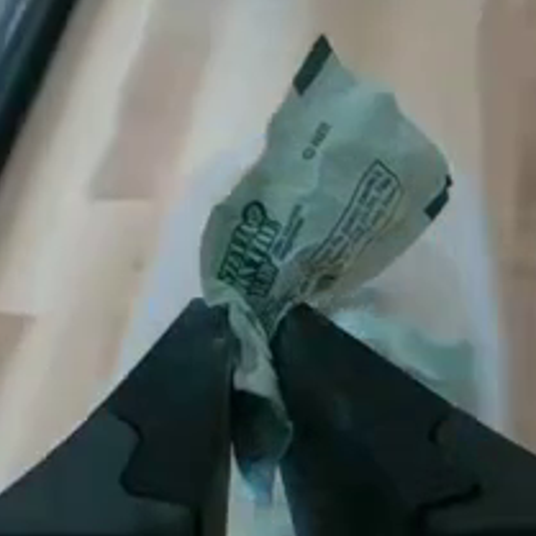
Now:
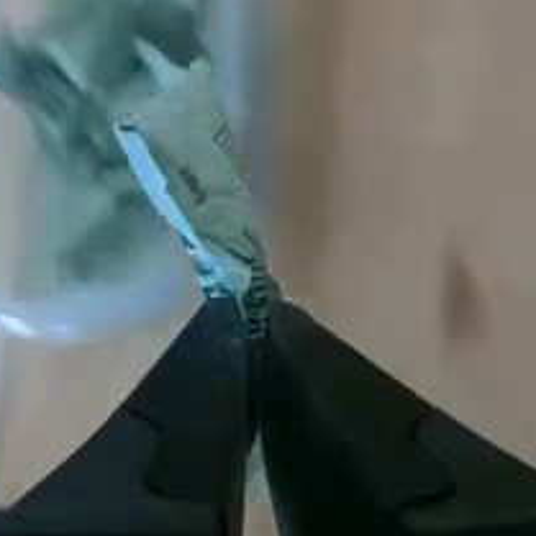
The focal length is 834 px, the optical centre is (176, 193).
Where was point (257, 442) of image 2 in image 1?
on the gripper
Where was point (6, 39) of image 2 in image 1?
hidden
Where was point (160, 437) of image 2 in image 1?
on the gripper
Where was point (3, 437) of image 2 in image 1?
out of view
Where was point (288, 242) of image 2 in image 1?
out of view
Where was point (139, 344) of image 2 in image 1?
out of view
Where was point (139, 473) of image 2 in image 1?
on the gripper
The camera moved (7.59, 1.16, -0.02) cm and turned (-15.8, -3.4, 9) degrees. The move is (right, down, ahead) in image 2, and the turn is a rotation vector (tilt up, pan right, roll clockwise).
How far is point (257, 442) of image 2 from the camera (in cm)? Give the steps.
In image 1: it moves with the camera, so can't triangulate
Depth by eye ≈ 9.5 cm
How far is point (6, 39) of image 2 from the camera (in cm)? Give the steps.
In image 1: hidden, so can't triangulate
Depth by eye ≈ 23.2 cm
